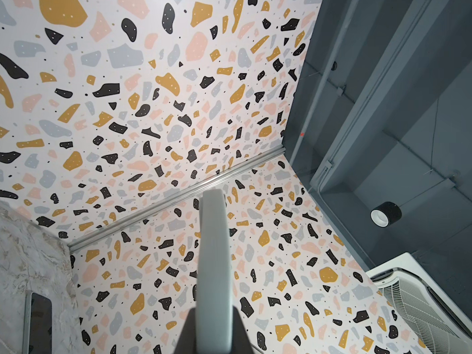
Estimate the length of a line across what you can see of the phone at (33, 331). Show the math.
True span ≈ 6.1 cm
Opposite edges: (24, 331), (52, 331)
Apparent span = 52 - 24 = 28 px
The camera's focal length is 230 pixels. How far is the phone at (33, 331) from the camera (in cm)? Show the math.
Depth = focal length · true span / apparent span = 230 · 6.1 / 28 = 50.1 cm
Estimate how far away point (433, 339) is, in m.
1.960
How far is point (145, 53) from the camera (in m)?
0.481
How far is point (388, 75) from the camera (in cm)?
191.2
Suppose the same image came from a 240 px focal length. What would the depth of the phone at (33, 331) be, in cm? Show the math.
Depth = focal length · true span / apparent span = 240 · 6.1 / 28 = 52.3 cm
